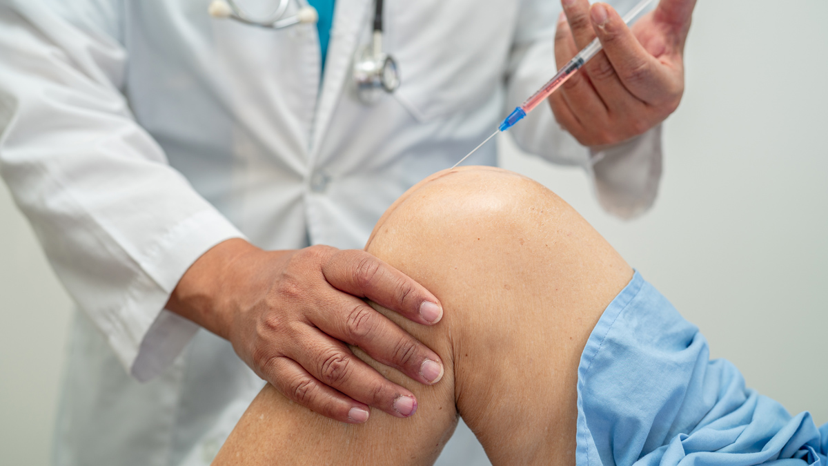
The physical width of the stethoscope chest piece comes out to 0.038 m.
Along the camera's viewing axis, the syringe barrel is 0.508 m out.
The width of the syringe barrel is 0.009 m.
